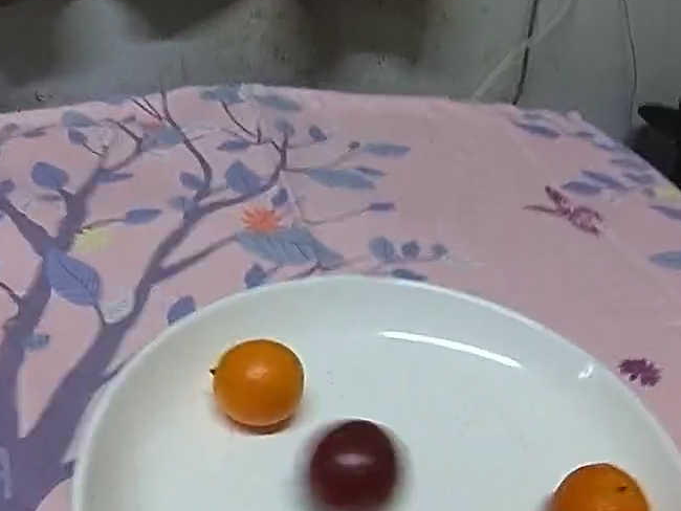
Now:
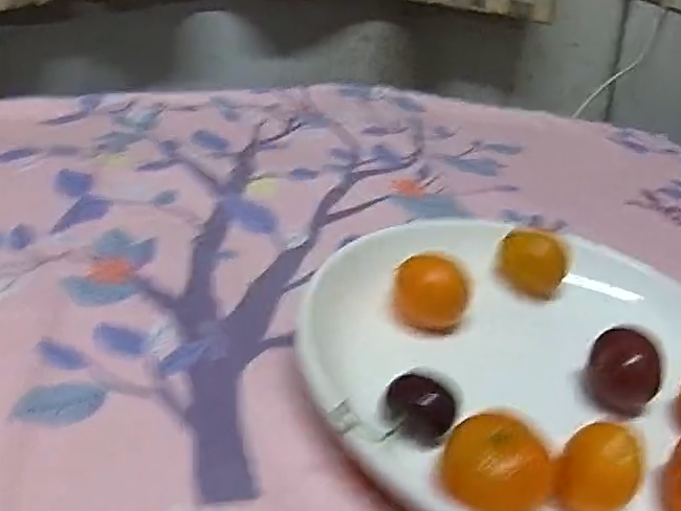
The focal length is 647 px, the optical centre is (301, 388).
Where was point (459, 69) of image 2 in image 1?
[358, 41]
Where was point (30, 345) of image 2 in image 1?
out of view
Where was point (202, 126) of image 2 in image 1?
[45, 156]
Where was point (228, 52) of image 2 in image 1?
[112, 38]
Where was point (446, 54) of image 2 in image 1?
[343, 27]
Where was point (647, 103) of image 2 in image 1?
[566, 65]
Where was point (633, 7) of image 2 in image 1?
out of view
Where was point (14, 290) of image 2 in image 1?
out of view
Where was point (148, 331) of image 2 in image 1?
out of view
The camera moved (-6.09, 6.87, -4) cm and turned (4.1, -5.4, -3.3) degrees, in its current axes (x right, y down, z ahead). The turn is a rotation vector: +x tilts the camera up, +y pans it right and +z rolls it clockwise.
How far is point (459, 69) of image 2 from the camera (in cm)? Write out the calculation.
In image 1: (358, 41)
Lens distortion: too large to triangulate
Depth by eye ~ 102.6 cm
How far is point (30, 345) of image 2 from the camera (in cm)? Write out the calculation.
In image 1: out of view, so can't triangulate
Depth by eye ~ 29.4 cm
